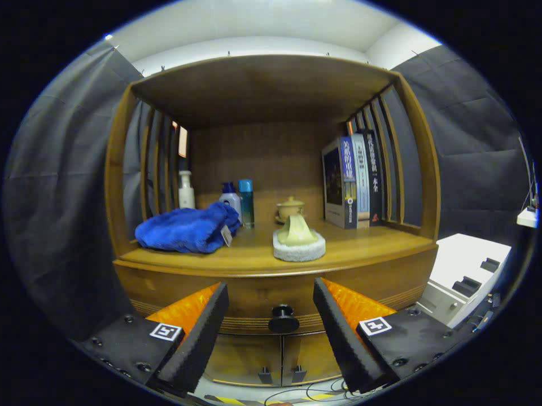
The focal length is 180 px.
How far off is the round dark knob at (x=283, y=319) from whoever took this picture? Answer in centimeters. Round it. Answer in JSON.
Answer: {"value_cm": 19}
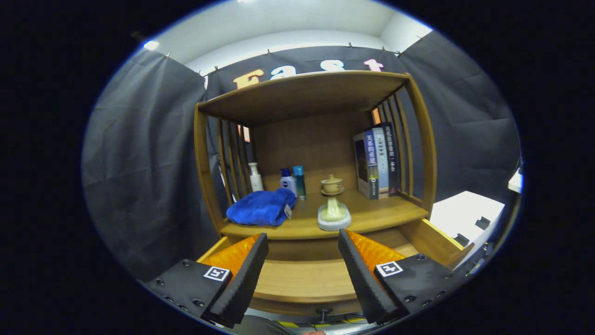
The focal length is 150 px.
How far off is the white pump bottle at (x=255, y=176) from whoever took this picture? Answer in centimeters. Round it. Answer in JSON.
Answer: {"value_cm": 60}
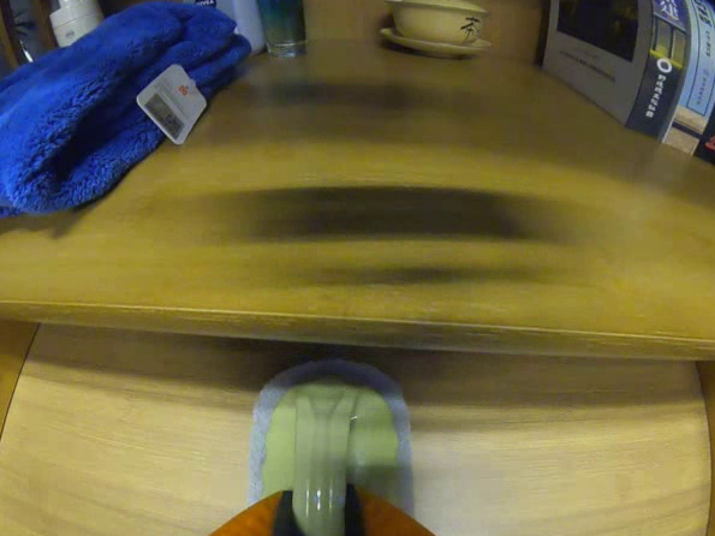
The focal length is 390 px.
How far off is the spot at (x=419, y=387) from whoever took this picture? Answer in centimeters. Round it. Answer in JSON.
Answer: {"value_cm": 20}
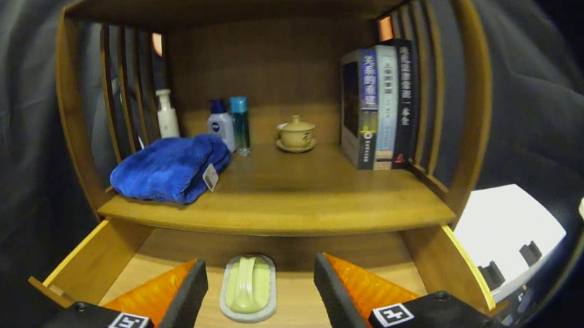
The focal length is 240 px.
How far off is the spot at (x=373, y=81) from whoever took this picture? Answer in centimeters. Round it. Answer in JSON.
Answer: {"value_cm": 38}
